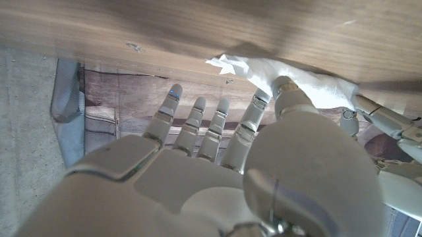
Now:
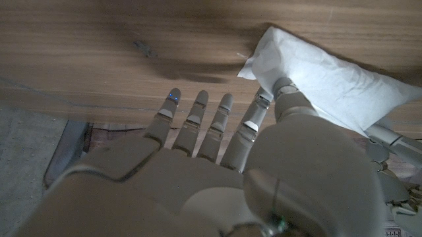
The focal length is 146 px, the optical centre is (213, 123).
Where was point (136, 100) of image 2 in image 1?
[128, 61]
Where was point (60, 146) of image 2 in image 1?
[57, 85]
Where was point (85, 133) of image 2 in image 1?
[77, 74]
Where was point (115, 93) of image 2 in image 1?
[110, 56]
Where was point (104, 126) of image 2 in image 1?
[96, 68]
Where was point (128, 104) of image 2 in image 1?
[121, 61]
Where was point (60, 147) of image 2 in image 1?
[58, 86]
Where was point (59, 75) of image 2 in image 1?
[61, 42]
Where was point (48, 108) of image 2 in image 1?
[40, 51]
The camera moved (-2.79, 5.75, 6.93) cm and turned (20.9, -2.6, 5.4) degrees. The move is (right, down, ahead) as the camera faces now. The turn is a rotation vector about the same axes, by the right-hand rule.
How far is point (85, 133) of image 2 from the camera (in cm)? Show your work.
Same point in image 1: (77, 74)
Lens distortion: small
With the camera's turn undone = (77, 74) rotated by (-20.9, 2.6, -5.4) degrees = (92, 141)
Shift in y = 141 - 133 = 8 px, too small to triangulate
Estimated depth ≈ 60.2 cm
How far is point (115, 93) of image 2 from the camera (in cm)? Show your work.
Same point in image 1: (110, 56)
Lens distortion: small, but non-square pixels can throw off triangulation
Estimated depth ≈ 26.0 cm
